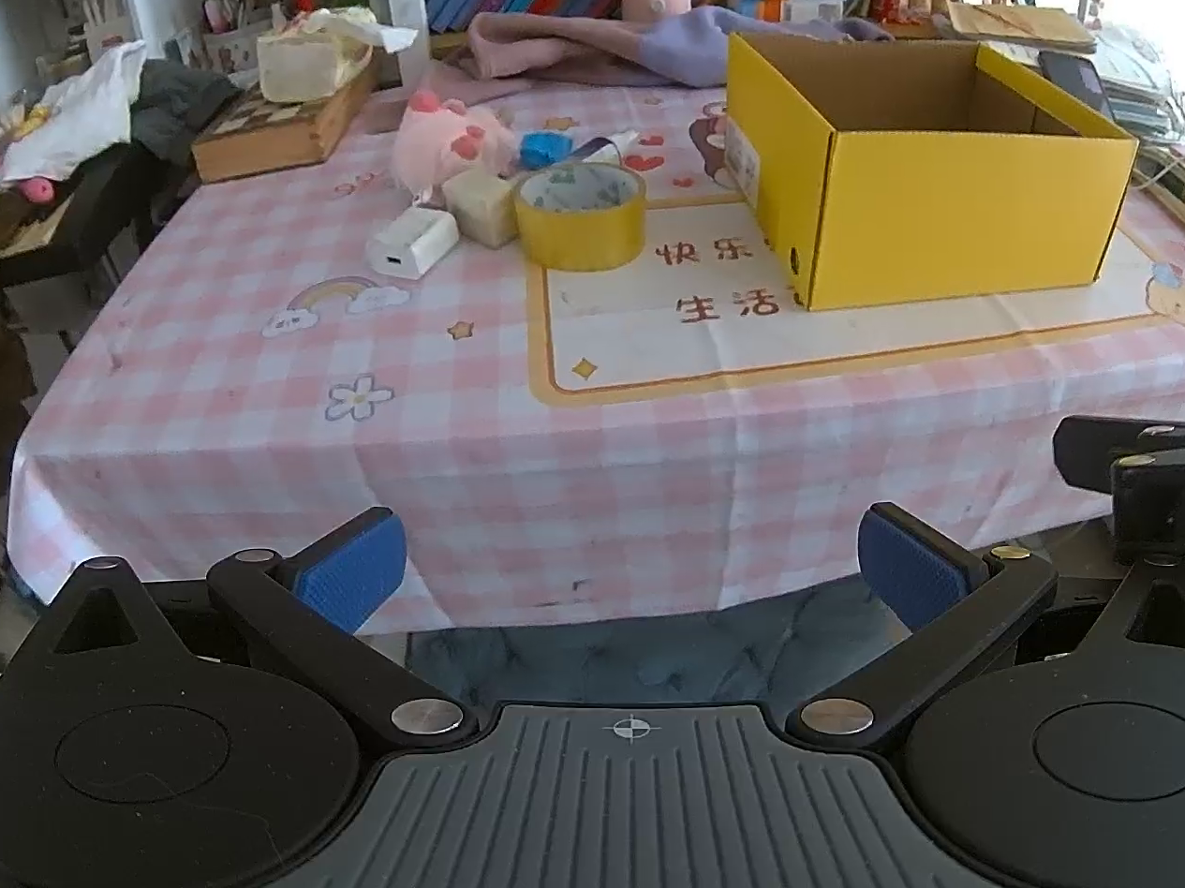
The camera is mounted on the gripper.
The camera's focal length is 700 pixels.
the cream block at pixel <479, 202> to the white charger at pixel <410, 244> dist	57 millimetres
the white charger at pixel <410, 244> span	66 millimetres
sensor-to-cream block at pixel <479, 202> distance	471 millimetres
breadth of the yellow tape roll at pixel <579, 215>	86 millimetres
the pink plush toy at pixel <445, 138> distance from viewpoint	498 millimetres
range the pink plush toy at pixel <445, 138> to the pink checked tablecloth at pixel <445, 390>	220 millimetres
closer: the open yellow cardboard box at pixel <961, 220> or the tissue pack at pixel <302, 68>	the open yellow cardboard box
